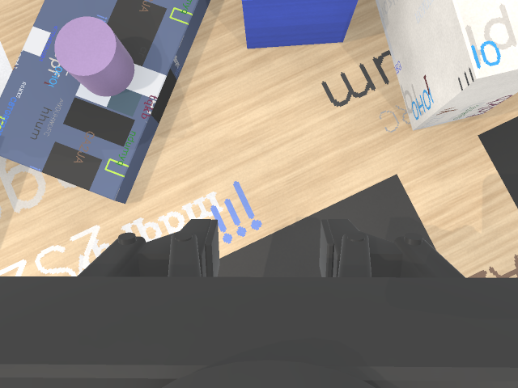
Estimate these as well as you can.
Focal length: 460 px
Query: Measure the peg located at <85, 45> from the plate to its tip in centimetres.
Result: 2.5
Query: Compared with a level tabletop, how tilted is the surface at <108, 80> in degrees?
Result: 90
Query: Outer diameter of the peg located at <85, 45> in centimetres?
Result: 2.4
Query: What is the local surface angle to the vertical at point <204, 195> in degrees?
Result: 90
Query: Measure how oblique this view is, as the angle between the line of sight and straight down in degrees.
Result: 7
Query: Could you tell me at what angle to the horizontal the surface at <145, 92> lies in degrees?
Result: 0
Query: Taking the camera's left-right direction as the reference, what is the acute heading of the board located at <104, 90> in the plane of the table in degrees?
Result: 69
